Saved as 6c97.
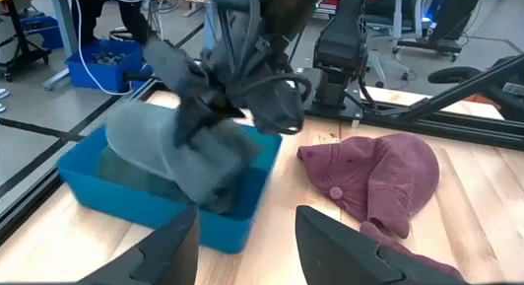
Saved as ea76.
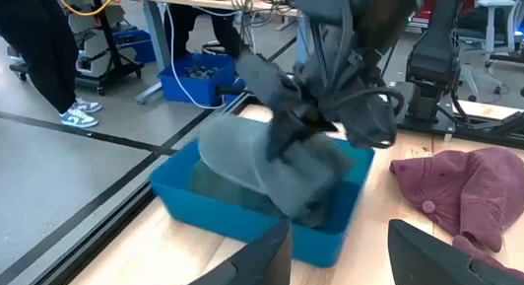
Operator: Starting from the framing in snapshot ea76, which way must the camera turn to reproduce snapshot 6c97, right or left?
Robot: right
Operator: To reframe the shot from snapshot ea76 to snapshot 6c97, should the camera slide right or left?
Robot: right
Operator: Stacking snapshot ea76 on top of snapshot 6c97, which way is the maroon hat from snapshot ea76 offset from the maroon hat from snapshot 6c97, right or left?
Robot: right
